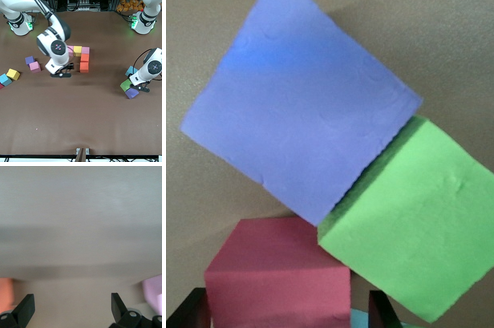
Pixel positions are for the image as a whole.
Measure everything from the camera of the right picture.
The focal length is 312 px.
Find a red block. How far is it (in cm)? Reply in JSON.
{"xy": [278, 301], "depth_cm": 12.6}
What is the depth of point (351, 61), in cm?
10.0
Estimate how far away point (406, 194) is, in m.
0.112
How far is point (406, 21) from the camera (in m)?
0.148
